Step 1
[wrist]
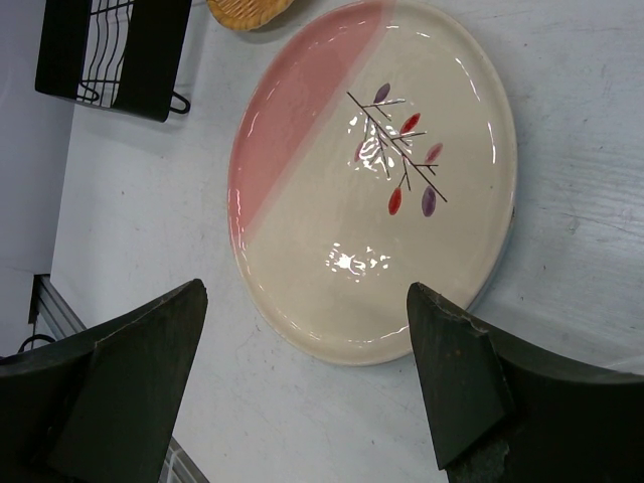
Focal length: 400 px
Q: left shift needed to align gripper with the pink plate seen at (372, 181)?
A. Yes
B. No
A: B.
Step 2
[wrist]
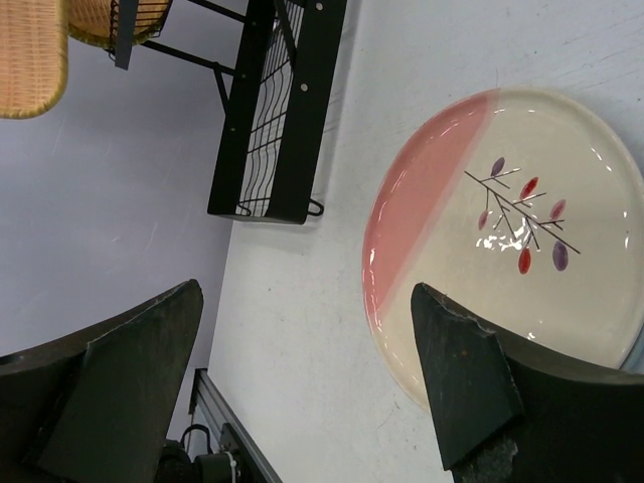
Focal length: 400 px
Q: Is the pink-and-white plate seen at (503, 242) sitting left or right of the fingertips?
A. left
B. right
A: B.
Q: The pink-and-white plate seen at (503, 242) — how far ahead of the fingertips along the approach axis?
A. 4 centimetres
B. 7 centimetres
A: B.
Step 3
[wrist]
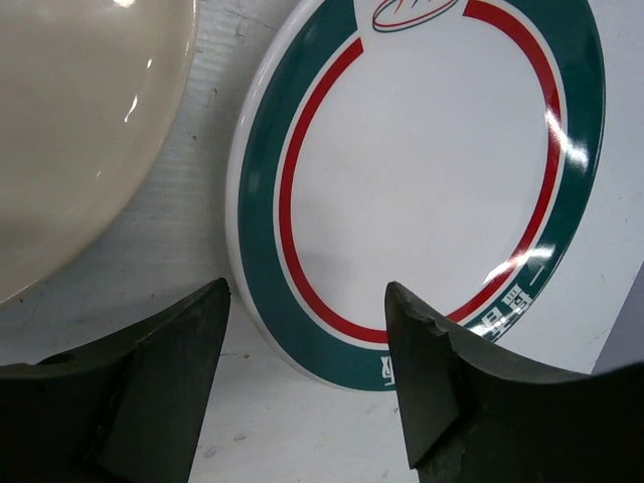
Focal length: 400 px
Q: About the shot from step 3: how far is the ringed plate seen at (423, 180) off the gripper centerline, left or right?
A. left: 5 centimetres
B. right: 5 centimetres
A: B.
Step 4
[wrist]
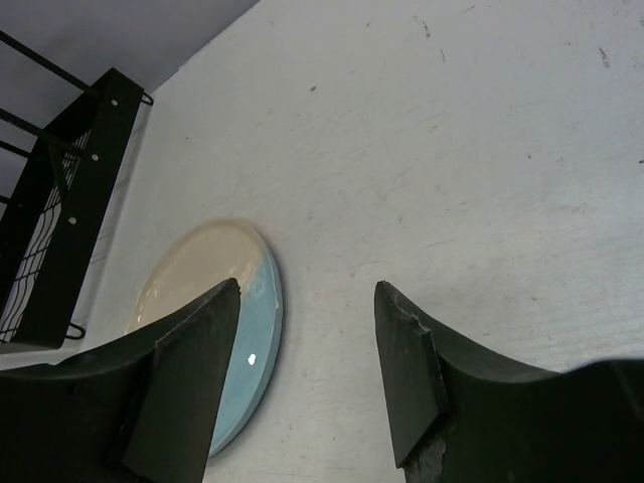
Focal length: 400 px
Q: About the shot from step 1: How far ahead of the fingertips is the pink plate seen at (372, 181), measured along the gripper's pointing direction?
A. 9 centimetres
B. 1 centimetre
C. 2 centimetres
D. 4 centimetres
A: A.
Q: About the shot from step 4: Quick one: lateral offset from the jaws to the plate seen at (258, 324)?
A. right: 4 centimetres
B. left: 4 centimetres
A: B.
